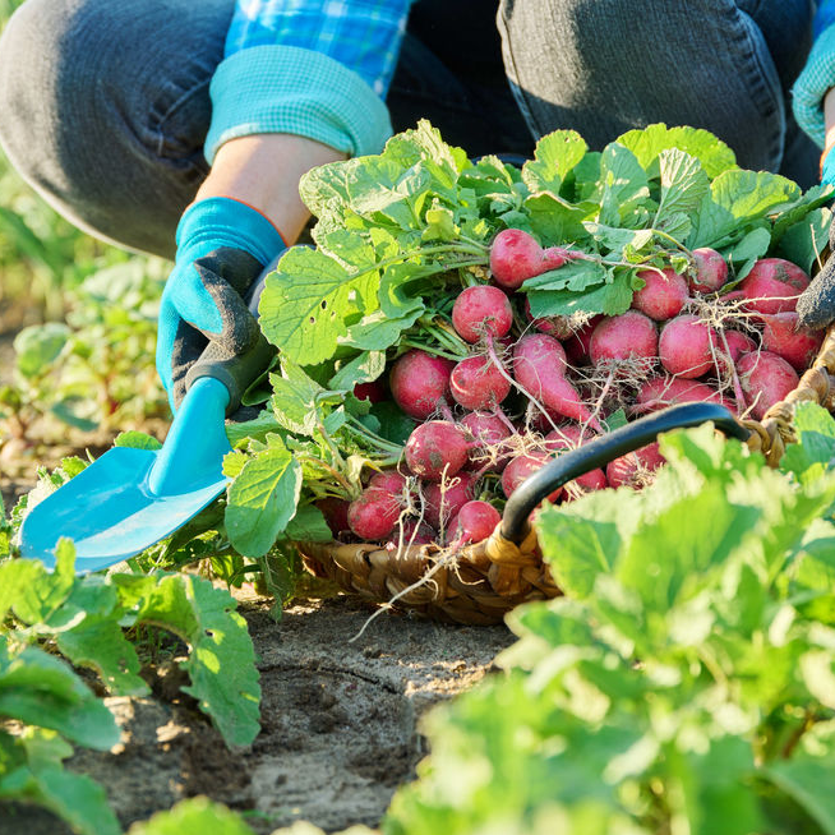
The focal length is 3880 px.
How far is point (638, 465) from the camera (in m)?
1.94
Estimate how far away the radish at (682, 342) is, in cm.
197.0
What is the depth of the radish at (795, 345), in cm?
199.2
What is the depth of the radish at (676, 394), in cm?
197.3
